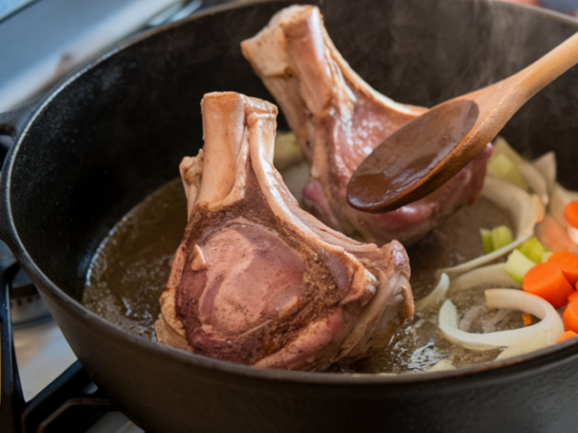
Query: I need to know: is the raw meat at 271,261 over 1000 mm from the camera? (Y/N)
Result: N
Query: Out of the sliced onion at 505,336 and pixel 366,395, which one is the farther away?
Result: the sliced onion at 505,336
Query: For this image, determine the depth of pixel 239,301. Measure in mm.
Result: 632 mm
